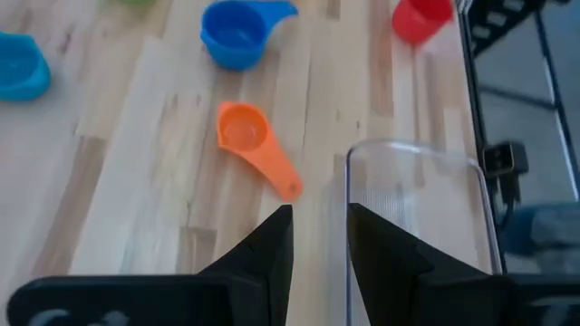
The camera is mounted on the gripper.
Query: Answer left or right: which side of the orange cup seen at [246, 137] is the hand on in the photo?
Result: right
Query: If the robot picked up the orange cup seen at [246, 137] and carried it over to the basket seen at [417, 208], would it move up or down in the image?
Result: down
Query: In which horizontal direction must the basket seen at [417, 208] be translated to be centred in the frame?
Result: left
